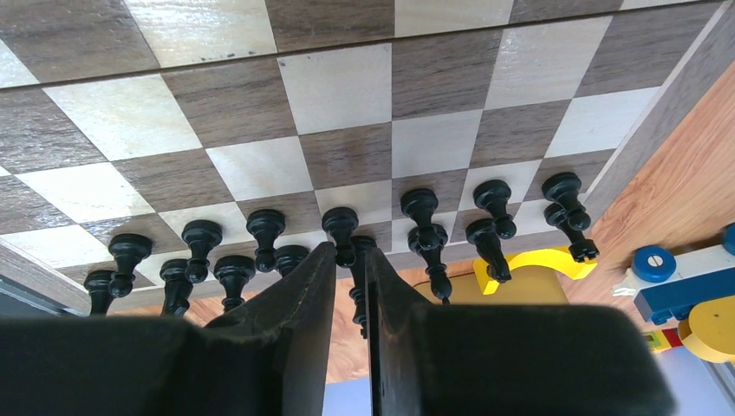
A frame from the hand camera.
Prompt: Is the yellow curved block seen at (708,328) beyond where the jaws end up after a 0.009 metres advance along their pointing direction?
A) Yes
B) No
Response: A) Yes

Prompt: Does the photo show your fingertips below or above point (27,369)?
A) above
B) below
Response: A) above

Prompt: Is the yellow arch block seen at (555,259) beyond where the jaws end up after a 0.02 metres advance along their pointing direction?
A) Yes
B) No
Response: A) Yes

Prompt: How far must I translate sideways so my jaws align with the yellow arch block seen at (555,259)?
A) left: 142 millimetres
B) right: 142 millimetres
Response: B) right: 142 millimetres

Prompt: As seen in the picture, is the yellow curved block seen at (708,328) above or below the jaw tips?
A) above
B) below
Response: B) below

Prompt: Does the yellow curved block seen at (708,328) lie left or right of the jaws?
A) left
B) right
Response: B) right

